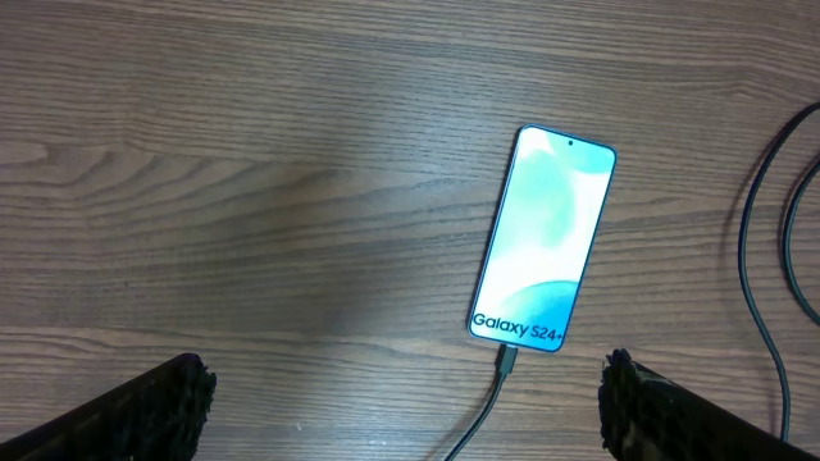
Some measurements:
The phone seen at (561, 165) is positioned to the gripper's right.
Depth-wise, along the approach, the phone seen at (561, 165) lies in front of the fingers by 21.8 centimetres.
